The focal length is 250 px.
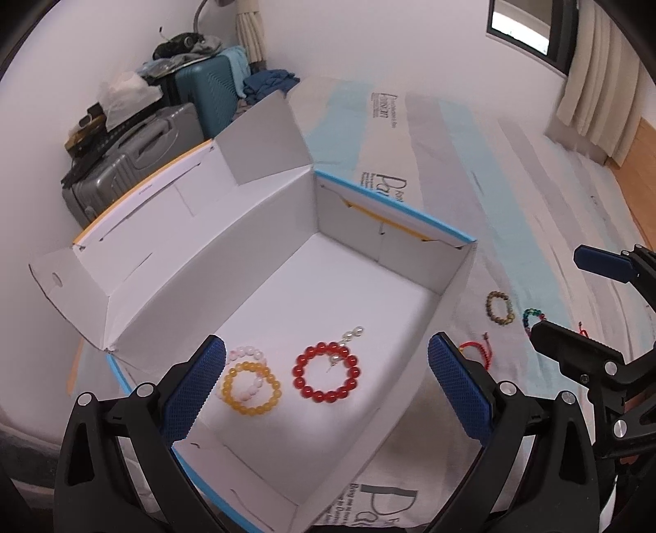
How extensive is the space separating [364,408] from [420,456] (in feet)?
0.31

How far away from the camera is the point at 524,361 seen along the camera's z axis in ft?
0.89

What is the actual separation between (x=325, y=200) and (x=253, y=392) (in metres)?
0.27

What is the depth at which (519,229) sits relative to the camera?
1.460 ft

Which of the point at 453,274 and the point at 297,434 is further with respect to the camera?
the point at 453,274

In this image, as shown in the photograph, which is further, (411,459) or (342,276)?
(342,276)

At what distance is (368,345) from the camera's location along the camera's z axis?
297 mm

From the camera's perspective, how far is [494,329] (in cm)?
30.5

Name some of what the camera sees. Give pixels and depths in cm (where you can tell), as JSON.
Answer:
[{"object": "teal suitcase", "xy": [209, 90], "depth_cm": 61.0}, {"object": "bed", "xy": [512, 172], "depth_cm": 59.4}, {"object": "red bead bracelet", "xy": [326, 372]}, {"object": "grey suitcase", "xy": [131, 163], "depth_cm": 43.2}, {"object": "window", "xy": [521, 24]}]

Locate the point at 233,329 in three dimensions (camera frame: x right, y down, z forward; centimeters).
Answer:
(-12.1, 7.9, 31.1)

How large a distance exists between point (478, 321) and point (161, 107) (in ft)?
3.36

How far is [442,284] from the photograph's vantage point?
1.045 feet

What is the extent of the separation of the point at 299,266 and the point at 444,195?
0.36 metres

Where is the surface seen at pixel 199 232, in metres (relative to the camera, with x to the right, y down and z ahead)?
(-0.215, -0.062, 0.388)

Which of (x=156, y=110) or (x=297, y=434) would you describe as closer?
(x=297, y=434)

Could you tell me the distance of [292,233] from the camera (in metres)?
0.36

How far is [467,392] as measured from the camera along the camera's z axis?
7.0 centimetres

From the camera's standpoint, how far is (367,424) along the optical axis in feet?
0.78
